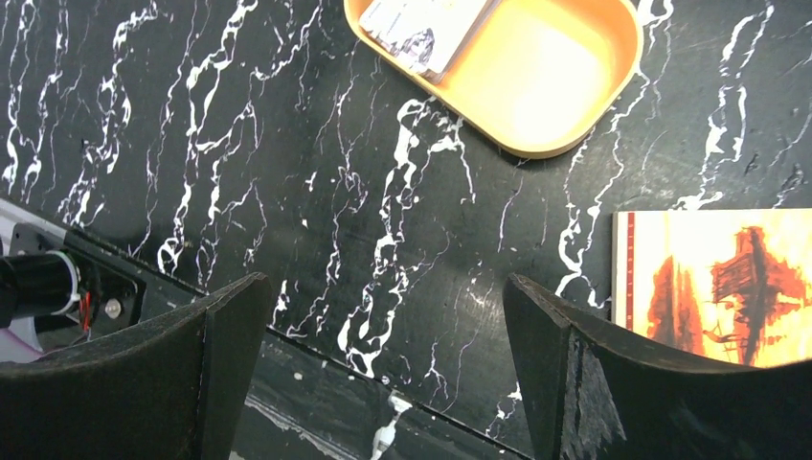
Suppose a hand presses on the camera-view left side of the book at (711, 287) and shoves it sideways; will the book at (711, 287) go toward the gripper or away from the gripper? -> away from the gripper
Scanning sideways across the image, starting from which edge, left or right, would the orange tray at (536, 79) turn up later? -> left
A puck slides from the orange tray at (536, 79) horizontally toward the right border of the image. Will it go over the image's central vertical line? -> no
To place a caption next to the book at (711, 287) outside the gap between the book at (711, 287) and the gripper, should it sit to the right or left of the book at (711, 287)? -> right
